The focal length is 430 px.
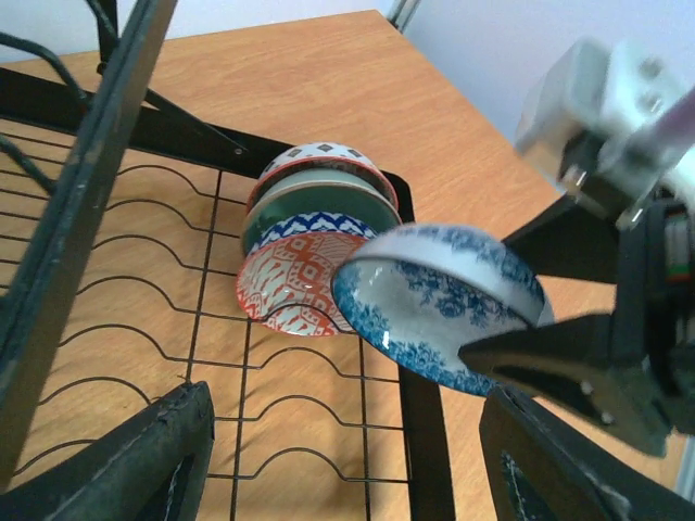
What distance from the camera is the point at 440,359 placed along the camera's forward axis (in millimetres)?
237

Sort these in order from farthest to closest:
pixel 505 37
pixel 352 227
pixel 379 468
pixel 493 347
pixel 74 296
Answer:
1. pixel 505 37
2. pixel 379 468
3. pixel 352 227
4. pixel 493 347
5. pixel 74 296

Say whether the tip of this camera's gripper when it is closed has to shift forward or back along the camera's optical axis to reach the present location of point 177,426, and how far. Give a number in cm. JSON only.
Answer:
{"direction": "back", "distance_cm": 1.9}

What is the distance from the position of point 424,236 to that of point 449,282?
0.143 feet

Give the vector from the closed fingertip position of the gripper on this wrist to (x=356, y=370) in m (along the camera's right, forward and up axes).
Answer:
(0.010, 0.258, -0.060)

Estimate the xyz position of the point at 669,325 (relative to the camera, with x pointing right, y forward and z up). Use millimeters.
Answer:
(100, 129, -21)

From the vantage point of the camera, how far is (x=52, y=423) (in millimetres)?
255

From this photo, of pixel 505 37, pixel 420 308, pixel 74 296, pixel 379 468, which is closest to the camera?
pixel 74 296

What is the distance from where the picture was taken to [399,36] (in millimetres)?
666

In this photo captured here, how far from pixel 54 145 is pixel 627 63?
37.7cm

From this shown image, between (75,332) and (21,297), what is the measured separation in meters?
0.259

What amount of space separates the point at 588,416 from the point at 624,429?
1.2 centimetres

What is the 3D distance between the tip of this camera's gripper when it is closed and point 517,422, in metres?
0.037

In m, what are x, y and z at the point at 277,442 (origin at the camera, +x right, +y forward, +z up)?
(-0.048, 0.302, -0.132)

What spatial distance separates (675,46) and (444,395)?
49.8 centimetres

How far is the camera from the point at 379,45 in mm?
631

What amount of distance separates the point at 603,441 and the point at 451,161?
1.166 ft

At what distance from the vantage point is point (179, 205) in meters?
0.360

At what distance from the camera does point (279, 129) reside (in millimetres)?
461

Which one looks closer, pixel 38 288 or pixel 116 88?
pixel 38 288

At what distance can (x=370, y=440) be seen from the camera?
328mm

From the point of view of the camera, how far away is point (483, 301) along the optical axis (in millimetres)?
210

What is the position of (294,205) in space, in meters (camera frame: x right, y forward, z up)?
(-0.033, 0.287, 0.035)

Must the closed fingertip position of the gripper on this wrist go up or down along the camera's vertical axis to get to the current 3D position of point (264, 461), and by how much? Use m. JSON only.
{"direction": "down", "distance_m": 0.108}

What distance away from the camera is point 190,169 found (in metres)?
0.376

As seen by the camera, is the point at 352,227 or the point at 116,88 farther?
the point at 352,227
